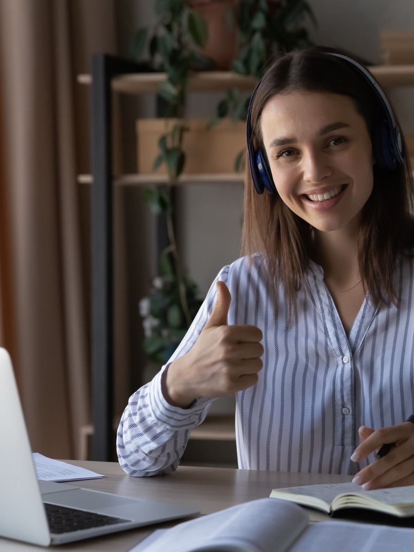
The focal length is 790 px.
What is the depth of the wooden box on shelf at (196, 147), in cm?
253.3
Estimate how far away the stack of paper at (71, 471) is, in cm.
118.2
